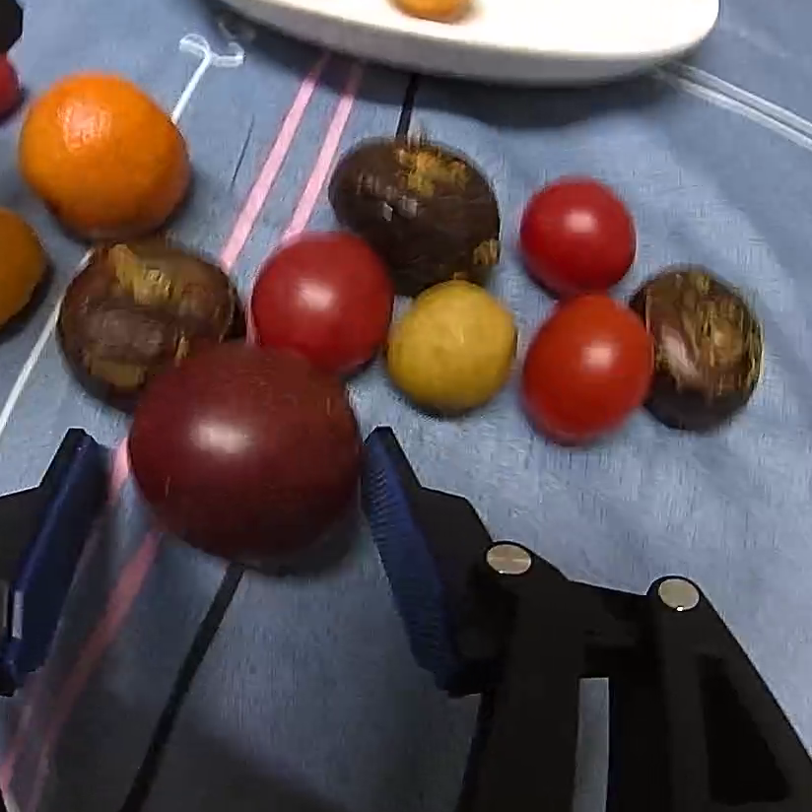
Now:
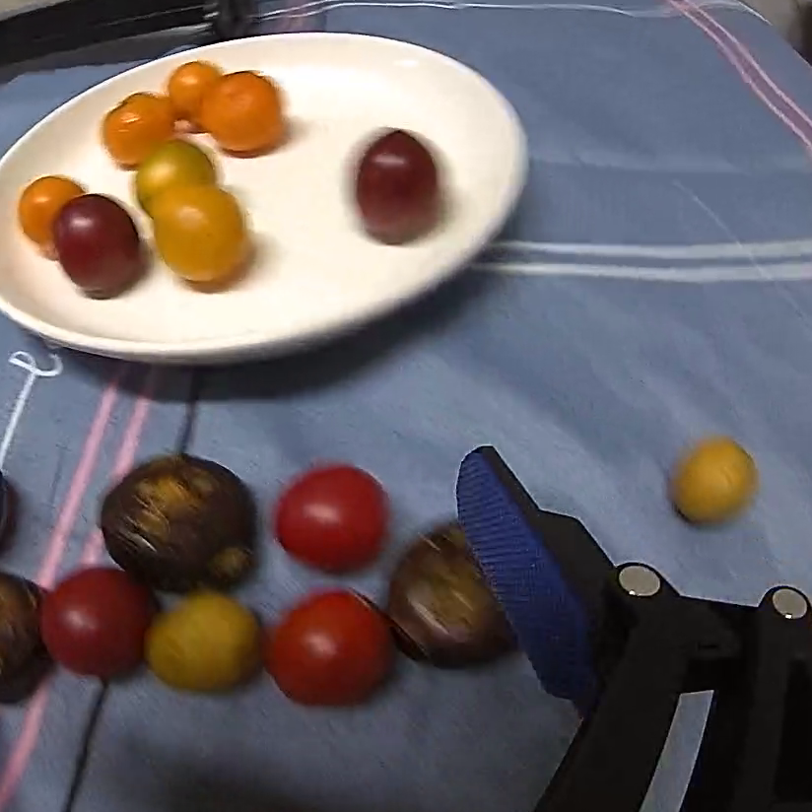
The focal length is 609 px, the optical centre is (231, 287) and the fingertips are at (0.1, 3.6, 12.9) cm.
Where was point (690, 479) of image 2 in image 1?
out of view
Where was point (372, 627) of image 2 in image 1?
[642, 350]
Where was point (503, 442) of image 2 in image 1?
[702, 220]
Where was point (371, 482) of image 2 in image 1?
[620, 205]
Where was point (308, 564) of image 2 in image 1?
[558, 274]
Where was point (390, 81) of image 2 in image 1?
out of view
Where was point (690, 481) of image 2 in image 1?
out of view
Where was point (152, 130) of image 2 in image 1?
out of view
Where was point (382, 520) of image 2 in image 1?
[632, 246]
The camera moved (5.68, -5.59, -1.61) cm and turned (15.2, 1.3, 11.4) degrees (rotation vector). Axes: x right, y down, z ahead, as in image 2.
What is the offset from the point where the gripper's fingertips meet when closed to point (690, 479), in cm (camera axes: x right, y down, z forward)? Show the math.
Same point in image 1: out of view, so can't triangulate
Estimated depth ≈ 12.7 cm
Right of the camera ≈ 12.8 cm
Down from the camera ≈ 5.3 cm
Offset = (right, down, depth) - fingertips = (12.8, 5.3, 12.7) - (0.1, 3.6, 12.9) = (12.7, 1.7, -0.2) cm
Would the fingertips close on that exact spot? no
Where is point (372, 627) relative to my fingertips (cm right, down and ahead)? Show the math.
Same point in image 1: (642, 350)
Lens distortion: too large to triangulate
Estimated depth ≈ 12.1 cm
Right of the camera ≈ 3.2 cm
Down from the camera ≈ 7.8 cm
Offset = (right, down, depth) - fingertips = (3.2, 7.8, 12.1) - (0.1, 3.6, 12.9) = (3.1, 4.2, -0.8) cm
Would the fingertips close on that exact spot? no
